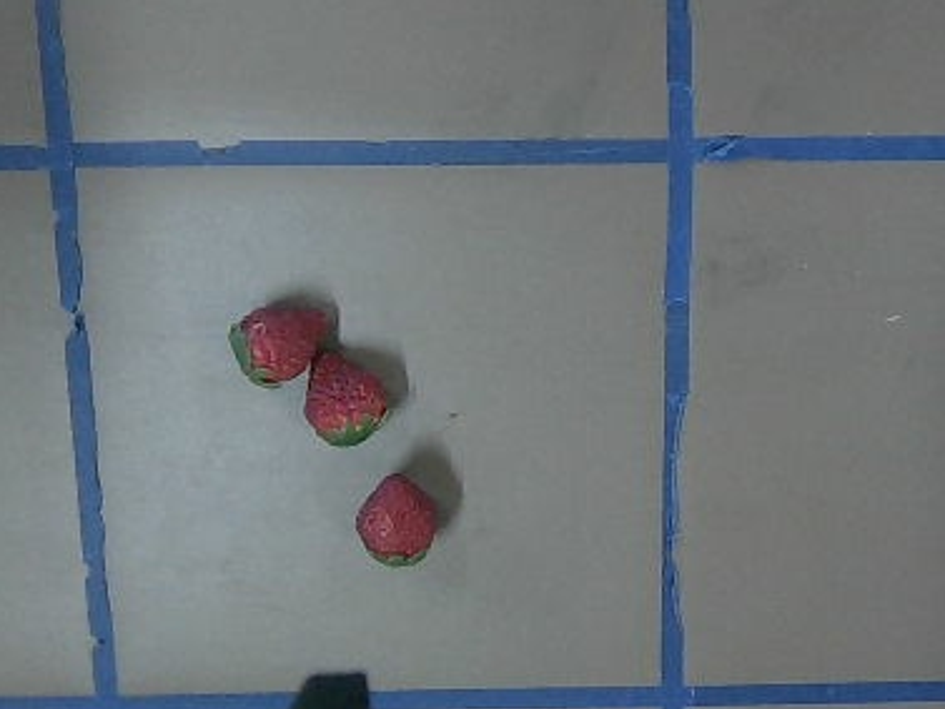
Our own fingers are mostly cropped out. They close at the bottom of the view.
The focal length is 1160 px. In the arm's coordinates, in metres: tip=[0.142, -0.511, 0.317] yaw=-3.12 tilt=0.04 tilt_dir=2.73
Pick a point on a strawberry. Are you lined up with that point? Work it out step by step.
Strawberry: at (394, 522)
Going straight down, the gripper lands at: (639, 322)
Offset right in the picture ≈ -0.100 m
Offset up in the picture ≈ -0.073 m
Picture right, in the arm's axes = (cos(yaw), sin(yaw)) = (cos(-3.12), sin(-3.12)) = (-1.000, -0.022)
Picture up, in the arm's axes = (-sin(yaw), cos(yaw)) = (0.022, -1.000)
Move = offset right * picture right + offset up * picture up = -0.100 * (-1.000, -0.022) + (-0.073) * (0.022, -1.000) = (0.098, 0.075) m
Target = tip + move = (0.142, -0.511) + (0.098, 0.075) = (0.240, -0.436) m
Distance to move = sqrt(0.098^2 + 0.075^2) = 0.123 m
Lined up (within 0.02 m)? 0.123 >= 0.02, so no
